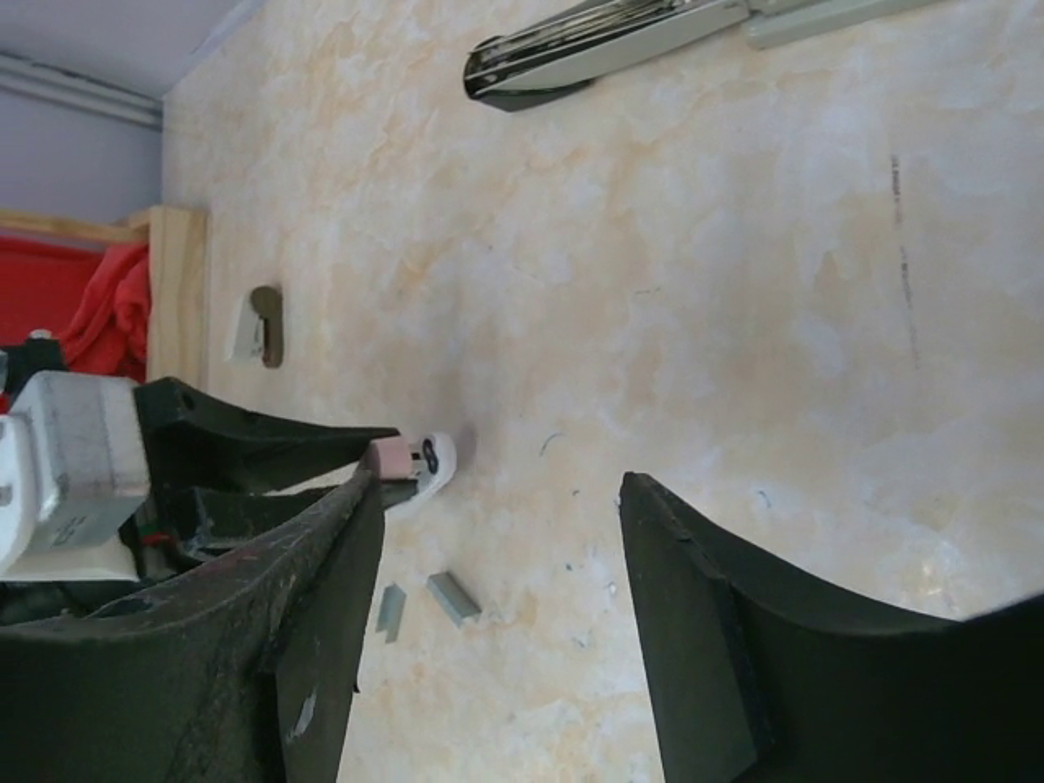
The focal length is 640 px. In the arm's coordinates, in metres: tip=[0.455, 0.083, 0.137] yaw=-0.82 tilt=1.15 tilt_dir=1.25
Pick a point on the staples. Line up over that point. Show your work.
Staples: at (454, 599)
Spot straight below the gripper: (748, 467)
Gap right in the picture ≈ -0.168 m
Gap up in the picture ≈ -0.077 m
Picture right, in the arm's axes = (cos(yaw), sin(yaw)) = (cos(-0.82), sin(-0.82)) = (0.682, -0.731)
Picture up, in the arm's axes = (-sin(yaw), cos(yaw)) = (0.731, 0.682)
Move = gap right × picture right + gap up × picture up = -0.168 × (0.682, -0.731) + (-0.077) × (0.731, 0.682) = (-0.171, 0.070) m
New position = tip + move = (0.455, 0.083) + (-0.171, 0.070) = (0.284, 0.153) m
Length of the move = √((-0.171)² + 0.070²) = 0.185 m
Already lined up (within 0.02 m)? 0.185 ≥ 0.02, so no
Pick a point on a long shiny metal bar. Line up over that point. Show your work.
Long shiny metal bar: at (607, 48)
Spot straight below the gripper: (748, 467)
Gap right in the picture ≈ -0.041 m
Gap up in the picture ≈ 0.164 m
Picture right, in the arm's axes = (cos(yaw), sin(yaw)) = (cos(-0.82), sin(-0.82)) = (0.682, -0.731)
Picture up, in the arm's axes = (-sin(yaw), cos(yaw)) = (0.731, 0.682)
Move = gap right × picture right + gap up × picture up = -0.041 × (0.682, -0.731) + 0.164 × (0.731, 0.682) = (0.092, 0.142) m
New position = tip + move = (0.455, 0.083) + (0.092, 0.142) = (0.547, 0.225) m
Length of the move = √(0.092² + 0.142²) = 0.169 m
Already lined up (within 0.02 m)? 0.169 ≥ 0.02, so no
